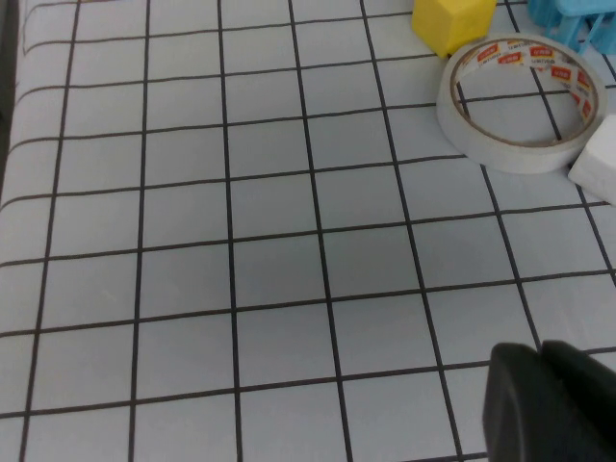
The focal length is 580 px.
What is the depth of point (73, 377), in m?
0.297
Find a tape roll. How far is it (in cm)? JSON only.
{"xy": [542, 53], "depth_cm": 38.4}
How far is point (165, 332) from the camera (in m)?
0.308
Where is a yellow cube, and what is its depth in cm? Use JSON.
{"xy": [446, 24], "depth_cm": 37.9}
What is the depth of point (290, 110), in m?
0.383
